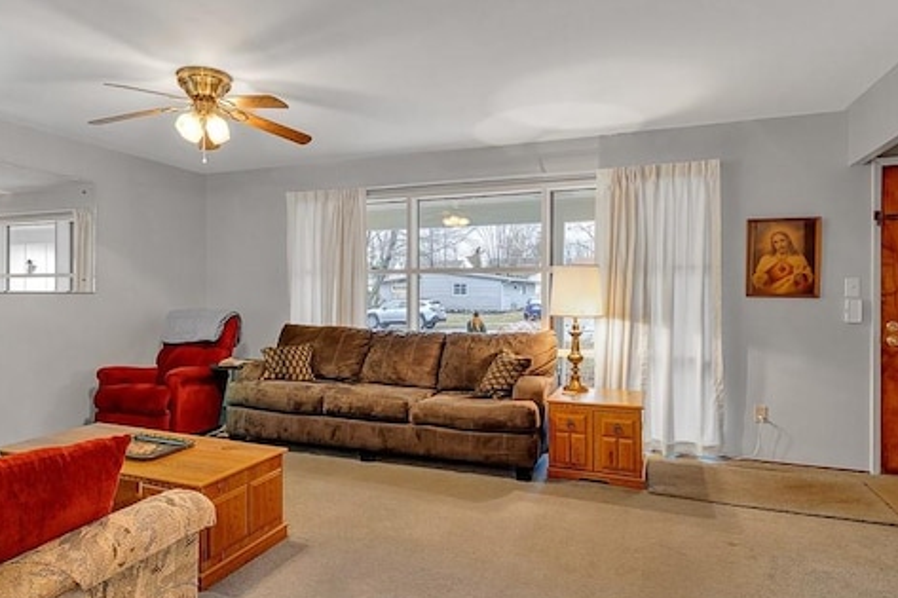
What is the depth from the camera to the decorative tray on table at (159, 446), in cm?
294.1
